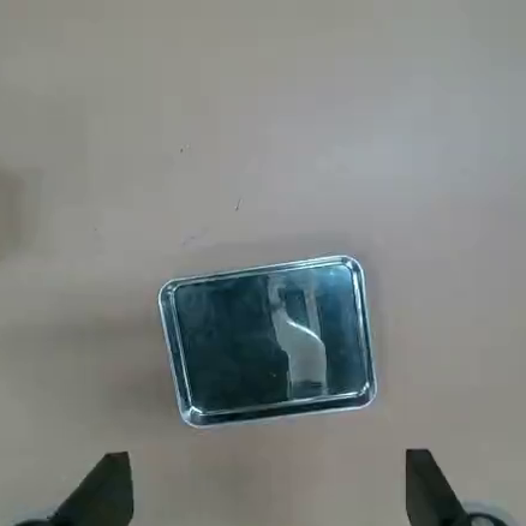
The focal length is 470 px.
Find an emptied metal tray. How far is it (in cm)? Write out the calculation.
Pixel: (268, 341)
Edge pixels: (169, 352), (367, 329)
Apparent size = sqrt((367 - 169)^2 + (352 - 329)^2) = 199 px
True size: about 26.4 cm
Depth = focal length * true size / apparent size = 470 * 26.4 / 199 = 62.4 cm
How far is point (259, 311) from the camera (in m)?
0.608
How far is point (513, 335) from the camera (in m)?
0.614
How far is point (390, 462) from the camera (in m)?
0.644
